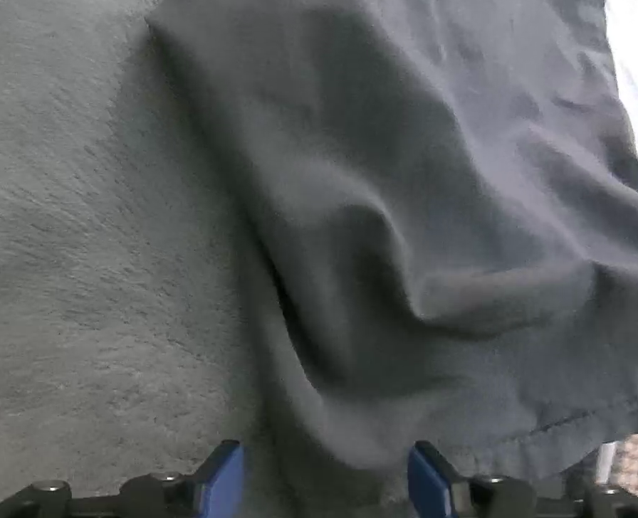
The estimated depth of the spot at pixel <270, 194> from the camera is 6 inches.
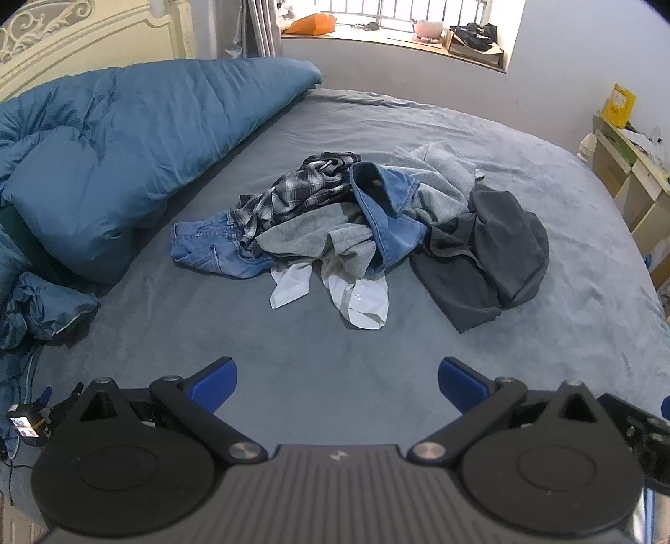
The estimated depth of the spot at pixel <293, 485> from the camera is 2 inches.
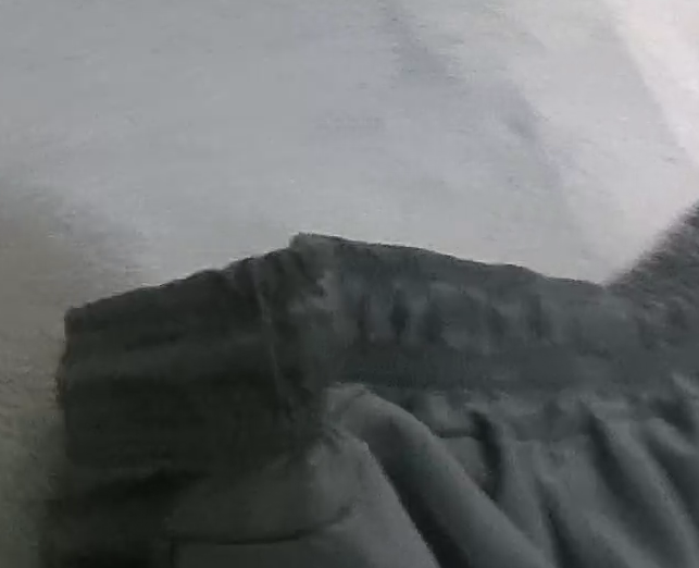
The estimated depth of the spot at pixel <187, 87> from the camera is 9 inches.
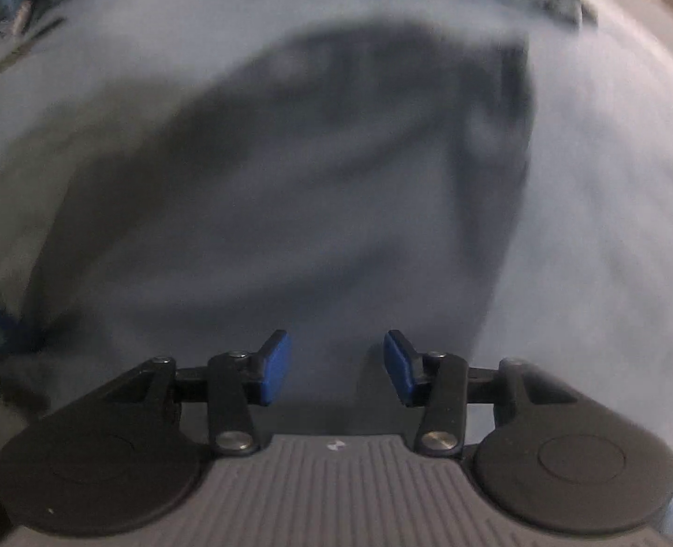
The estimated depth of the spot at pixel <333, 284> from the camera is 8 inches.
